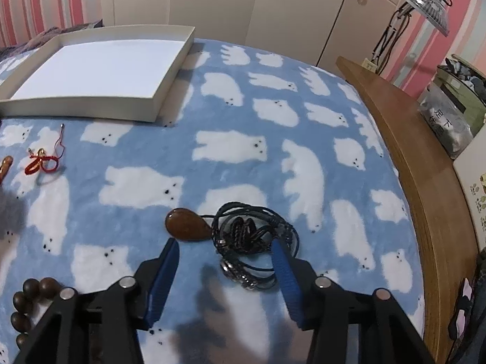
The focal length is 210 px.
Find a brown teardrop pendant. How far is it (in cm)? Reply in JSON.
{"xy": [183, 224], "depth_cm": 15.9}
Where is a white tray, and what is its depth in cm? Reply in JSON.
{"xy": [115, 73], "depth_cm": 26.0}
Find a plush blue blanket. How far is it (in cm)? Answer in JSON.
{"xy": [251, 126], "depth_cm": 23.5}
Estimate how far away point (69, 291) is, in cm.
6.1
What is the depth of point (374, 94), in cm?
38.7
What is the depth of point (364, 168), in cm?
23.5
